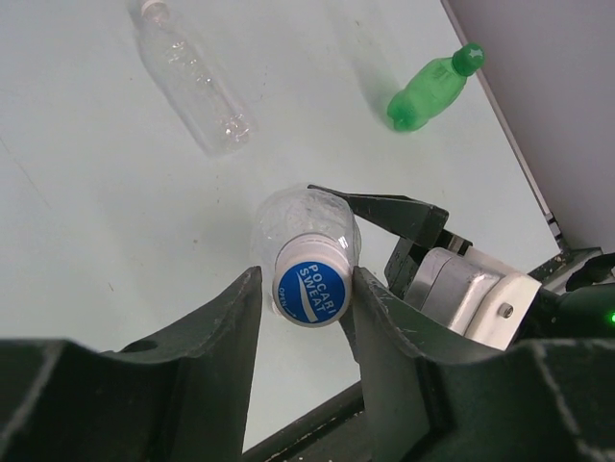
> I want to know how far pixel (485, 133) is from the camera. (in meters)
0.612 meters.
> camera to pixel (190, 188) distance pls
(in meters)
0.461 meters.
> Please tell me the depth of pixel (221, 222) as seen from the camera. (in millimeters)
465 millimeters.
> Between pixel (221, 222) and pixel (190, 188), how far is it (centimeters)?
5.7 centimeters.
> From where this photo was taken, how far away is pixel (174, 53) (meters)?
0.478 meters.
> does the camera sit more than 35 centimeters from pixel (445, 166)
Yes.
